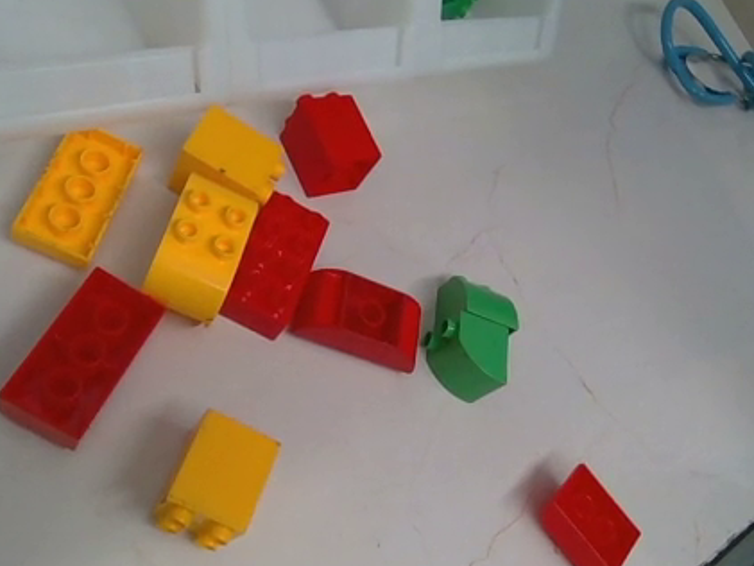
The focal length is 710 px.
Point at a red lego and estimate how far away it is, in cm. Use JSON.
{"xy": [67, 378], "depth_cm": 25.5}
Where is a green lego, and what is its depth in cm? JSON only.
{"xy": [475, 319], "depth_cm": 34.7}
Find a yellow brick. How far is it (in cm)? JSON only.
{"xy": [67, 215], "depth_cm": 28.9}
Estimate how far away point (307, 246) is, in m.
0.327
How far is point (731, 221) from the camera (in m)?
0.544
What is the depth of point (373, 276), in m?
0.363
